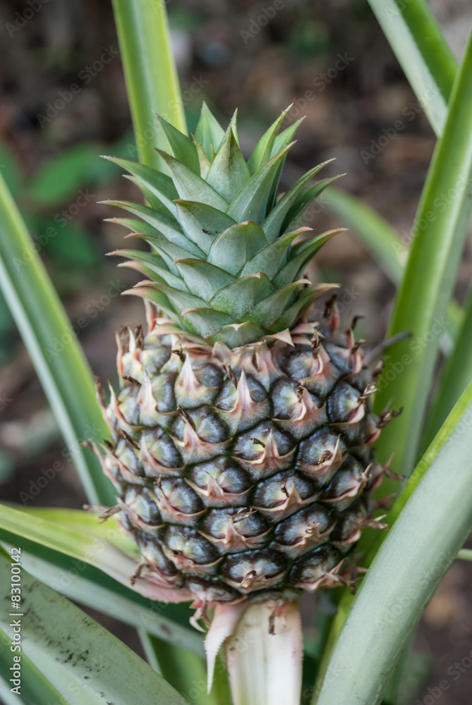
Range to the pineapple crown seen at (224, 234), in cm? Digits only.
30.0

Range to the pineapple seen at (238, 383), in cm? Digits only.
30.3

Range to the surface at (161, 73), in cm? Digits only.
35.9

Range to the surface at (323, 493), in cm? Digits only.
30.9

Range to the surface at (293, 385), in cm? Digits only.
30.6

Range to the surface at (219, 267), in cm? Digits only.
30.6

